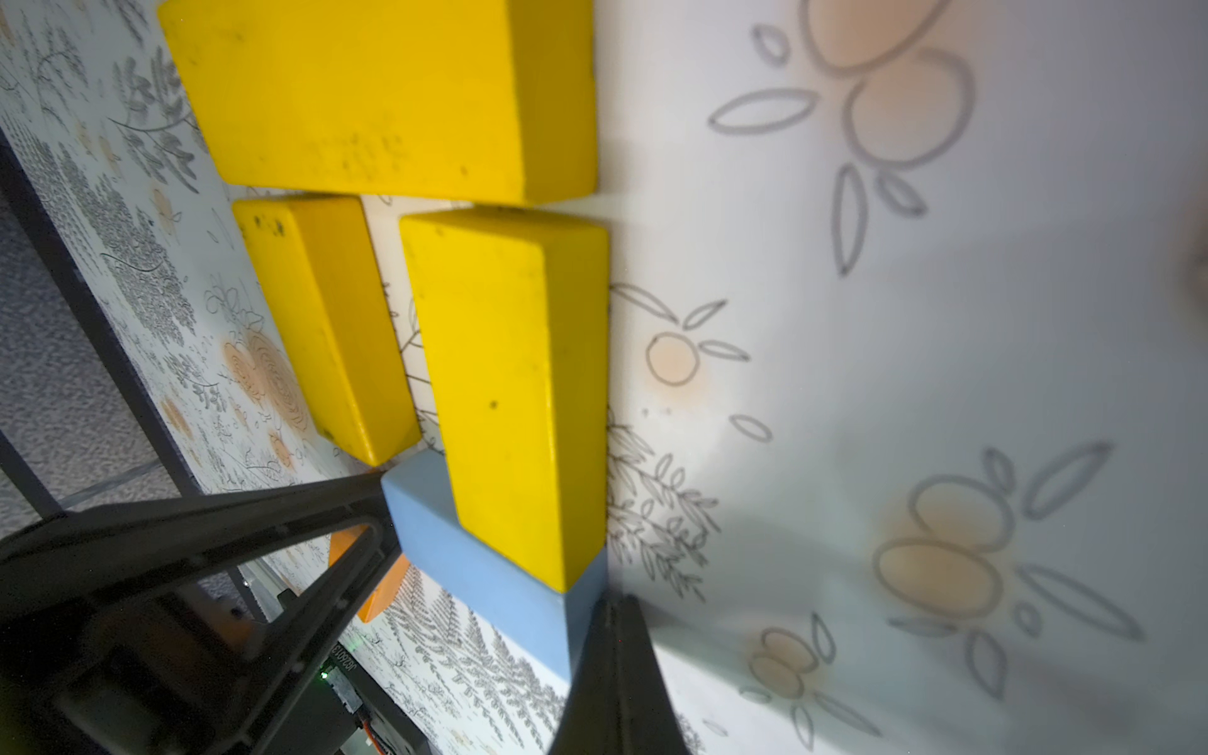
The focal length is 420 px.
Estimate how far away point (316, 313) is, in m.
0.091
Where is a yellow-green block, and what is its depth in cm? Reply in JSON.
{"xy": [304, 234], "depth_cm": 8.4}
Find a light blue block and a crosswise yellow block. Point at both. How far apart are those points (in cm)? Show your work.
Light blue block: at (543, 620), depth: about 8.5 cm
Crosswise yellow block: at (509, 271), depth: about 5.4 cm
Gap across the image: about 5.8 cm
Depth gap = 8.5 - 5.4 = 3.1 cm
Total distance = sqrt(gap across the image^2 + depth gap^2) = sqrt(5.8^2 + 3.1^2) = 6.6 cm
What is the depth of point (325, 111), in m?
0.063
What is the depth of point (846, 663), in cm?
6.6
